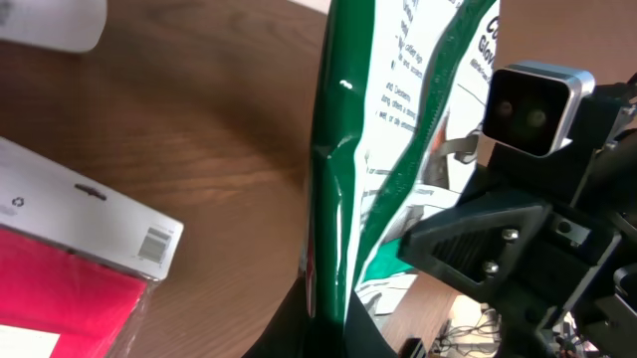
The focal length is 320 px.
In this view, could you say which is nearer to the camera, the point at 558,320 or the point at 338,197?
the point at 338,197

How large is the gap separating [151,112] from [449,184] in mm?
371

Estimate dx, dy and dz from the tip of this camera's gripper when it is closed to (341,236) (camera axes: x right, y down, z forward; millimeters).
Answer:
(5, -22, -26)

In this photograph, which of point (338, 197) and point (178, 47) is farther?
point (178, 47)

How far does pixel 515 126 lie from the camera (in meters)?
0.17

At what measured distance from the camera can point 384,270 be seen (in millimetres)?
156

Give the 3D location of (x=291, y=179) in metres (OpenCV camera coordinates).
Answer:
(-0.052, 0.000, 0.523)

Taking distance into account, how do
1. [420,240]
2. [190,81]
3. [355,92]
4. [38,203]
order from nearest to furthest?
[355,92] < [420,240] < [38,203] < [190,81]

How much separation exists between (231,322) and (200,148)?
219 millimetres

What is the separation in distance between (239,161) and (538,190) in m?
0.37

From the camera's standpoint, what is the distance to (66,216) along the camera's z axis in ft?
0.94

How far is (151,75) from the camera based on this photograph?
41.2 cm

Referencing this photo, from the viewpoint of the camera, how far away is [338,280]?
0.07m

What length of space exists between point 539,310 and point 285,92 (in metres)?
0.51

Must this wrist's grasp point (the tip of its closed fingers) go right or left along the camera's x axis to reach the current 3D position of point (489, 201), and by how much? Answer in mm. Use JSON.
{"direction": "right", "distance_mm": 88}

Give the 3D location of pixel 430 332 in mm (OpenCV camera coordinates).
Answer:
(231, 330, 693)

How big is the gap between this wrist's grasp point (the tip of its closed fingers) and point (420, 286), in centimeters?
70.7

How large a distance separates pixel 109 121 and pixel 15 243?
0.15 m

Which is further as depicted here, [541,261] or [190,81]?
[190,81]

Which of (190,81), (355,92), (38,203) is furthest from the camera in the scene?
(190,81)

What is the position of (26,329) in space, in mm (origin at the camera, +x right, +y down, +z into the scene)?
(-218, 110, 235)

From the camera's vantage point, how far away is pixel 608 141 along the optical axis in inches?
6.56

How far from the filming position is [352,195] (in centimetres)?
7.0

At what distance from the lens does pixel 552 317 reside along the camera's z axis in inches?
6.82

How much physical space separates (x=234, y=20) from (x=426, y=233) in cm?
54.2

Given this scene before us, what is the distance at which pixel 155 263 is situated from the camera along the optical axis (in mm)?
326

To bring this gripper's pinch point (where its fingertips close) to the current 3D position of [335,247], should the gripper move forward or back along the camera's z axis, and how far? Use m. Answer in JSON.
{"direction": "back", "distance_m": 0.026}
